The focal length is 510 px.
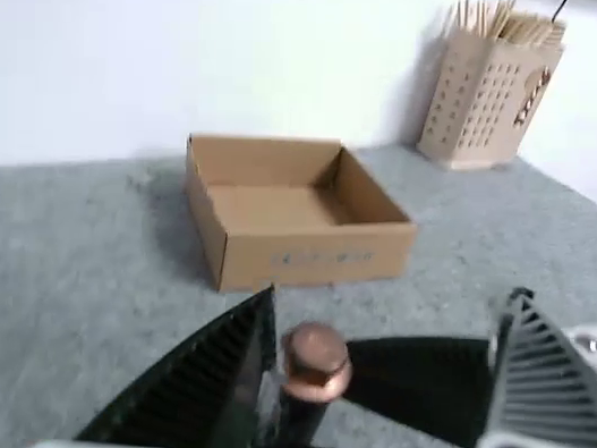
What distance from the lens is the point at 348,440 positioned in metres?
0.274

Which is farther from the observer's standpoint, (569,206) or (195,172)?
(569,206)

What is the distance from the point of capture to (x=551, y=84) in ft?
2.504

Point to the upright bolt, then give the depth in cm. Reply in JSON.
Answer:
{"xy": [314, 354], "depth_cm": 12.0}

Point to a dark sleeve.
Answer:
(297,416)

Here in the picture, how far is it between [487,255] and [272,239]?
0.768ft

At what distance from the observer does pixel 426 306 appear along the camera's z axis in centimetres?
38.8

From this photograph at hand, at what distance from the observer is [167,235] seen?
1.321ft

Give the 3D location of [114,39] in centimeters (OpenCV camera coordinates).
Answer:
(-15.5, -15.6, 43.4)

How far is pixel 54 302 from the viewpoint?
12.56 inches

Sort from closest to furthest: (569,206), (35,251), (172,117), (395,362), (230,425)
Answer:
(230,425)
(395,362)
(35,251)
(172,117)
(569,206)

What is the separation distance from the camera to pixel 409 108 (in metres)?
0.660

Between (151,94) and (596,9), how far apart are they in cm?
64.9

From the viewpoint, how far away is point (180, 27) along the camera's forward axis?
457 millimetres

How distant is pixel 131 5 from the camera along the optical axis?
427 millimetres

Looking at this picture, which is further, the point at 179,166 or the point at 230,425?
the point at 179,166

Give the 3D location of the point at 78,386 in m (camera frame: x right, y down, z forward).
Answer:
(-0.115, 0.085, 0.271)

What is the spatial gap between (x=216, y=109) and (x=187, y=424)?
462 millimetres

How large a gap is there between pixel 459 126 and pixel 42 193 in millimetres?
460
